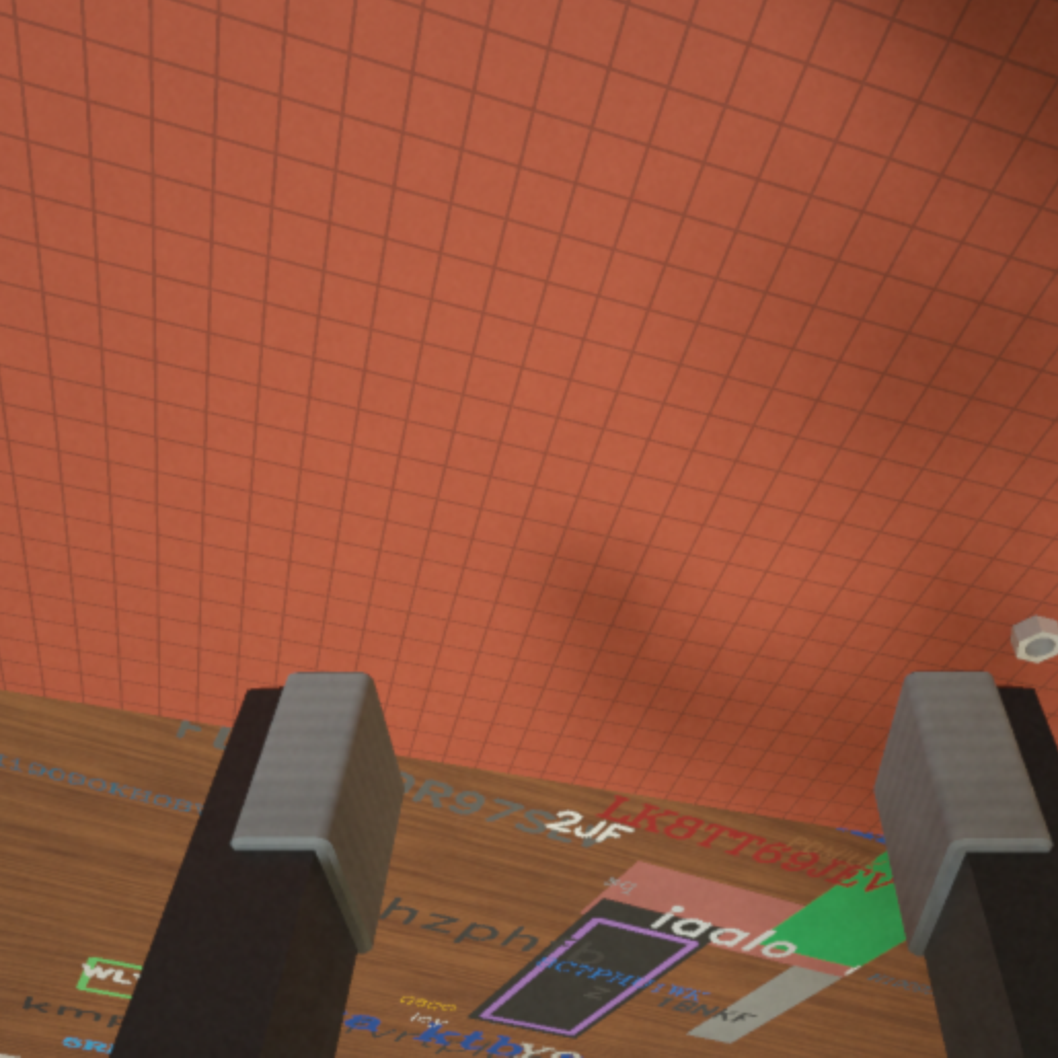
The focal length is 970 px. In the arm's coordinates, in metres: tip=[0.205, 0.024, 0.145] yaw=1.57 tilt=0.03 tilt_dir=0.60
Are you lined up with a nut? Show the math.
Nut: pixel (1036, 639)
Spot straight below the gripper: (630, 383)
Offset right in the image ≈ 0.092 m
Offset up in the image ≈ -0.073 m
Image right, in the arm's axes = (cos(yaw), sin(yaw)) = (cos(1.57), sin(1.57)) = (0.001, 1.000)
Image up, in the arm's axes = (-sin(yaw), cos(yaw)) = (-1.000, 0.001)
Move = offset right × image right + offset up × image up = 0.092 × (0.001, 1.000) + (-0.073) × (-1.000, 0.001) = (0.073, 0.092) m
Goal = tip + move = (0.205, 0.024) + (0.073, 0.092) = (0.278, 0.116) m
Length of the move = √(0.073² + 0.092²) = 0.117 m
Lined up (within 0.02 m)? 0.117 ≥ 0.02, so no
